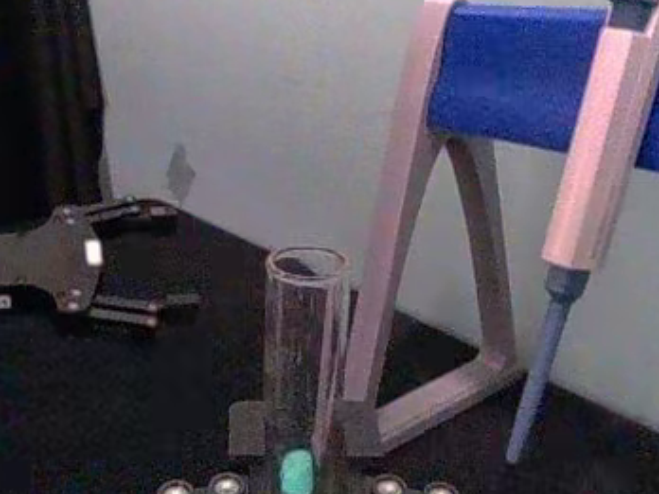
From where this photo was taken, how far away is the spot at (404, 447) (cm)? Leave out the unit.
48.0
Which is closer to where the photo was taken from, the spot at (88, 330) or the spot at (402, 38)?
spot at (88, 330)
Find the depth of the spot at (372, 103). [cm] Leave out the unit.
62.6
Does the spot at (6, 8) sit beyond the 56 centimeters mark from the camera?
yes
